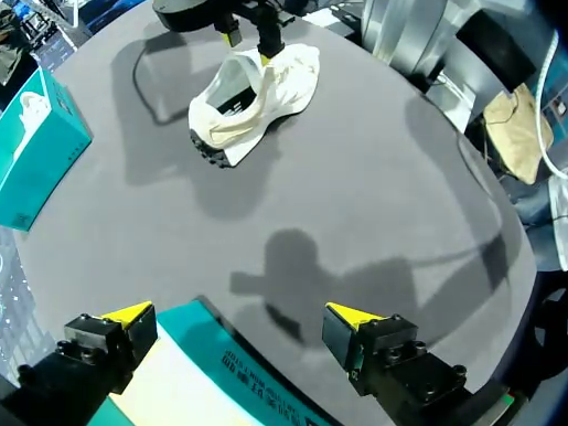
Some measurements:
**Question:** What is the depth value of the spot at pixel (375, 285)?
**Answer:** 32.2 centimeters.

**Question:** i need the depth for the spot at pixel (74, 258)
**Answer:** 30.3 centimeters.

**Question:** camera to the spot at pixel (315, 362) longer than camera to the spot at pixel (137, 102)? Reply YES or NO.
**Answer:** NO.

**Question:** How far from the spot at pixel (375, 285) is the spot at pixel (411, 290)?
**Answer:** 7.1 centimeters.

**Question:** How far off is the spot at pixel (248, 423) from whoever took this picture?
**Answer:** 25.1 centimeters.

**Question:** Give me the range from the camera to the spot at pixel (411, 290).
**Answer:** 32.2 centimeters.

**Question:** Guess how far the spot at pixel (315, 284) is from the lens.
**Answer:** 32.0 centimeters.

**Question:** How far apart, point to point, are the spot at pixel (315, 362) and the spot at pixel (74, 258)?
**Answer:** 46.6 centimeters.

